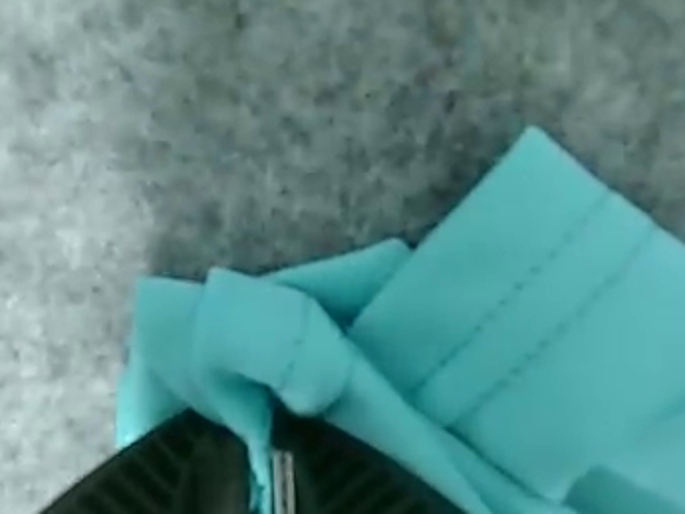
Question: Camera-to-shirt at [624, 370] range?
[1] 22.2 centimetres [2] 15.7 centimetres [3] 31.4 centimetres [4] 11.2 centimetres
Answer: [4]

Question: What distance is the table at [265, 161] from the camera at?
[1] 7.3 centimetres [2] 22.0 centimetres [3] 15.2 centimetres [4] 10.6 centimetres
Answer: [4]

Question: Quick one: depth of the surface at [132, 251]?
[1] 21.0 centimetres [2] 10.9 centimetres
Answer: [2]

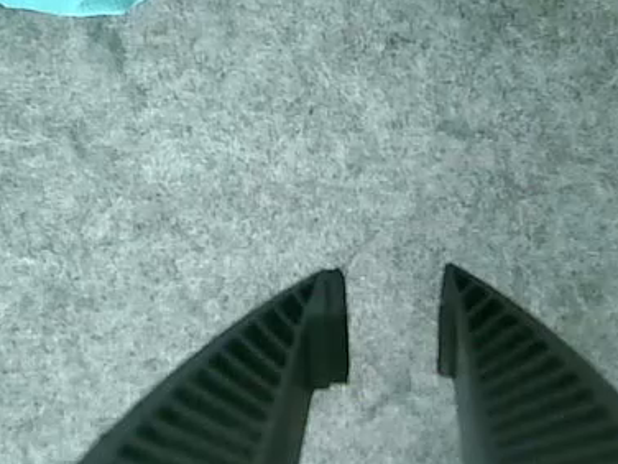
Question: Camera-to-surface at [306, 188] range?
[1] 9.6 centimetres [2] 4.4 centimetres [3] 21.0 centimetres
Answer: [3]

Question: What distance is the surface at [25, 183] from the camera at?
[1] 21.5 centimetres [2] 11.5 centimetres [3] 6.2 centimetres
Answer: [1]

Question: Quick one: depth of the surface at [566, 96]?
[1] 19.7 centimetres [2] 10.2 centimetres [3] 38.3 centimetres
Answer: [1]

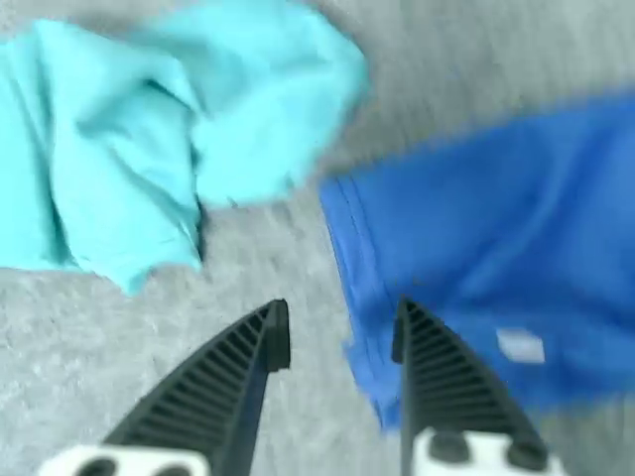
Question: Camera-to-teal shirt at [149, 129] range?
[1] 21.3 centimetres [2] 32.5 centimetres
Answer: [1]

Question: What distance is the surface at [322, 292] from the camera at?
[1] 15.2 centimetres [2] 24.8 centimetres
Answer: [2]

Question: Quick one: depth of the surface at [126, 285]?
[1] 11.0 centimetres [2] 23.9 centimetres
Answer: [2]

